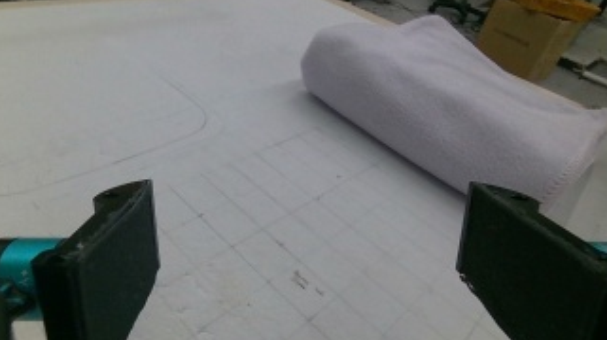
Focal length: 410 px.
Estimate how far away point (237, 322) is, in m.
0.156
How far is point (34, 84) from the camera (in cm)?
25.8
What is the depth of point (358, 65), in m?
0.268
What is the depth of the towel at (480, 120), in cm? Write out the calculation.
True size ≈ 17.6 cm
Edge pixels: (317, 33), (581, 174)
Apparent size = √((581 - 317)² + (174 - 33)²) = 299 px
Depth = focal length · true size / apparent size = 410 · 17.6 / 299 = 24.1 cm
